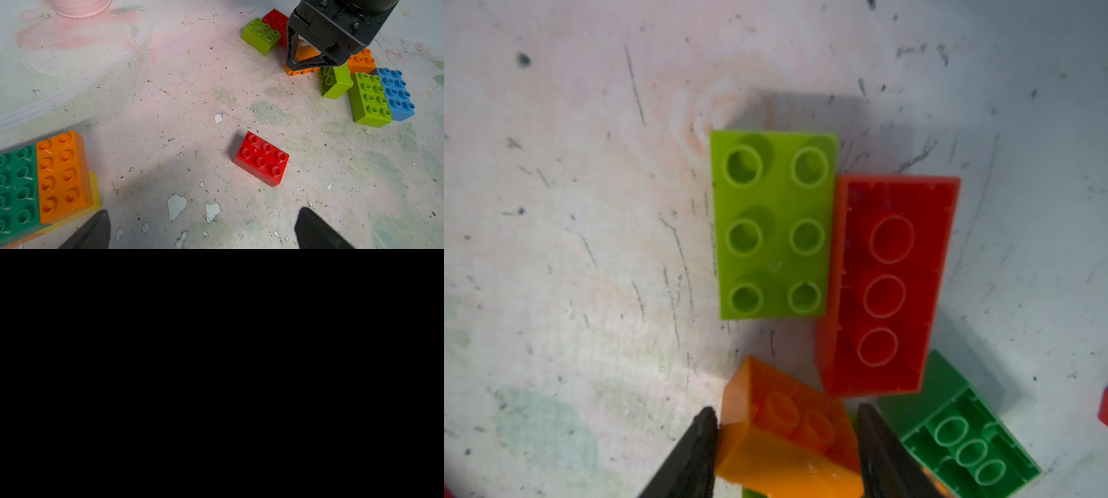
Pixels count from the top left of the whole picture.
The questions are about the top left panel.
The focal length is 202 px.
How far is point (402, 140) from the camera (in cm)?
24.8
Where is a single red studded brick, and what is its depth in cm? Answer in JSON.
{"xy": [261, 158], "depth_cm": 20.0}
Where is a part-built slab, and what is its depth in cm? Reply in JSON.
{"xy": [15, 191], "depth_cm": 16.0}
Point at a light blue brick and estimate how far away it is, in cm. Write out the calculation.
Position in the image: (395, 93)
Endpoints: (389, 69), (405, 119)
Span in pixels = √((405 − 389)² + (119 − 69)²) = 52 px
Actual span ≈ 6.4 cm
Distance from the camera = focal length × actual span ÷ span in pixels = 202 × 6.4 ÷ 52 = 24.9 cm
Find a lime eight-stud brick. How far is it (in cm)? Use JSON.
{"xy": [369, 98], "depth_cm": 24.6}
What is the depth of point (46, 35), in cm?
28.4
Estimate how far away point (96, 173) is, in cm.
20.5
